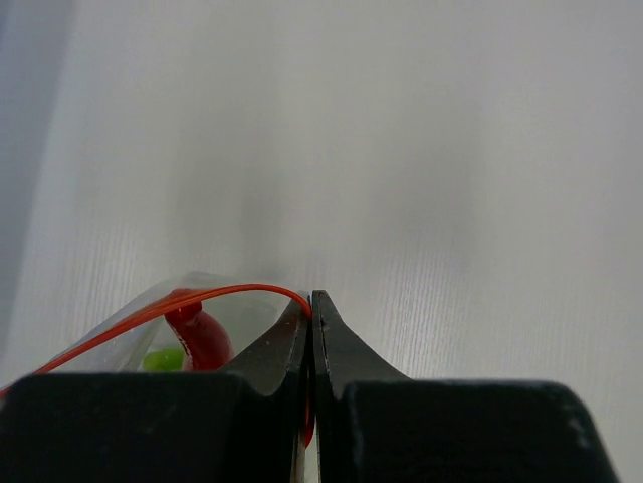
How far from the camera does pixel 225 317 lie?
0.32 m

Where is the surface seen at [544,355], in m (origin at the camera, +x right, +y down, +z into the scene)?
(0.180, 0.089, 0.315)

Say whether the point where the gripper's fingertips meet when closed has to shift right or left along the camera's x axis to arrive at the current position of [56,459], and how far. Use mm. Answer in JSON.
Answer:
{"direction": "left", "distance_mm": 16}

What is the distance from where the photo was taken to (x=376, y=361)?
8.5 cm

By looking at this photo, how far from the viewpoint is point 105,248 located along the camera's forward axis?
12.79 inches

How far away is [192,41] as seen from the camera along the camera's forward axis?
329 mm

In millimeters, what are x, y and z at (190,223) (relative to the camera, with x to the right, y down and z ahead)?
(-108, -17, 324)

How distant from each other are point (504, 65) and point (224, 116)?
236 mm

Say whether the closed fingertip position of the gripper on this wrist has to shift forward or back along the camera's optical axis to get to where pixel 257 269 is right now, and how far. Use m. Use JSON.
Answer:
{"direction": "forward", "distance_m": 0.173}

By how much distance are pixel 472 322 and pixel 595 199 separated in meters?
0.14

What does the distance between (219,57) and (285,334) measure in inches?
11.83

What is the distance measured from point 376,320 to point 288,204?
11.8 cm

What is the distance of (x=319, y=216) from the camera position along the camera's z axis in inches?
12.67

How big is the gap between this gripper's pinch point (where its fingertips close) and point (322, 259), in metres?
0.17

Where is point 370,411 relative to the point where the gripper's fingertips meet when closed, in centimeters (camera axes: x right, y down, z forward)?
(0.8, -0.6, -11.7)

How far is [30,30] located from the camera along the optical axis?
0.33 m

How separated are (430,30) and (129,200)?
288 mm

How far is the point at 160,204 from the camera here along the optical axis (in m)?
0.33

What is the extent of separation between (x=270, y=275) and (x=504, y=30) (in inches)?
11.04

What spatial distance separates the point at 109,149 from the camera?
327 mm

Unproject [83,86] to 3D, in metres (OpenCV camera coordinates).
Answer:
(-0.201, -0.134, 0.329)

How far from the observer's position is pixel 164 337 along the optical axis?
320mm
